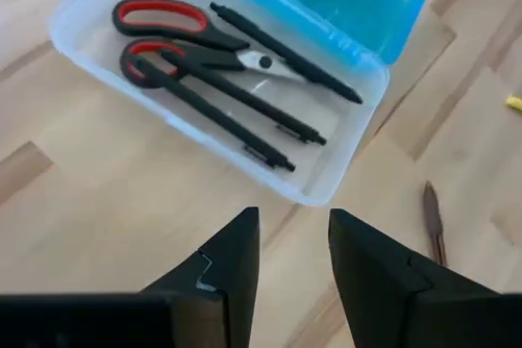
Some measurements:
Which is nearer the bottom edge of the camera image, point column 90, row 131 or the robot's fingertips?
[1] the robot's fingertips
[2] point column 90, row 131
[1] the robot's fingertips
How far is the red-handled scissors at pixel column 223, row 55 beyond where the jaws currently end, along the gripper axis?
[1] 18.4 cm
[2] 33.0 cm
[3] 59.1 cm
[1] 18.4 cm
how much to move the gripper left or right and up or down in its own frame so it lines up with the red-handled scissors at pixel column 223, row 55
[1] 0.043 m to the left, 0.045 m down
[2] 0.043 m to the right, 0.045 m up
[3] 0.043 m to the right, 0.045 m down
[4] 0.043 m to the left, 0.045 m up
[4] 0.043 m to the left, 0.045 m up
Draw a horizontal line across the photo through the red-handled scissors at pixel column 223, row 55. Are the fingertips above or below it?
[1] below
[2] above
[1] below
